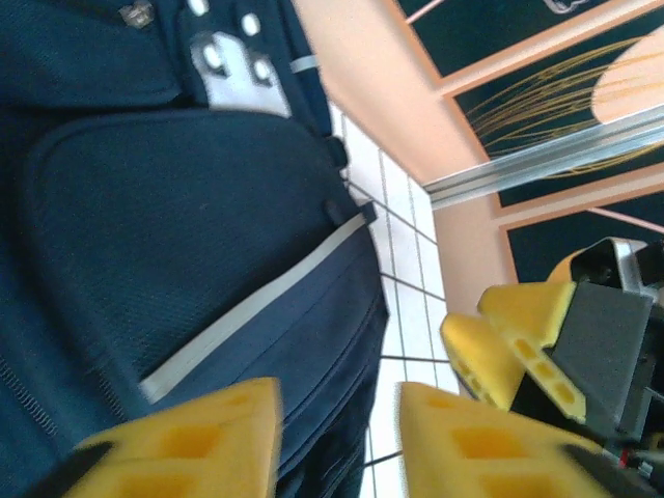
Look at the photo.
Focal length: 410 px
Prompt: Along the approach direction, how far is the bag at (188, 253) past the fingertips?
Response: 8.9 centimetres

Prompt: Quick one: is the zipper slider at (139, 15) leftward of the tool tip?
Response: yes

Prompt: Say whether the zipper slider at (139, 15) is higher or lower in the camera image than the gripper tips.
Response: higher

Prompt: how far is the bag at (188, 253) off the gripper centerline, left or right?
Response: 6.3 centimetres to the left

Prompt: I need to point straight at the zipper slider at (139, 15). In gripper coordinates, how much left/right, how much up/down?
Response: 10.1 centimetres to the left; 8.8 centimetres up

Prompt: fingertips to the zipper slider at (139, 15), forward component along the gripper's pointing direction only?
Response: 17.4 centimetres

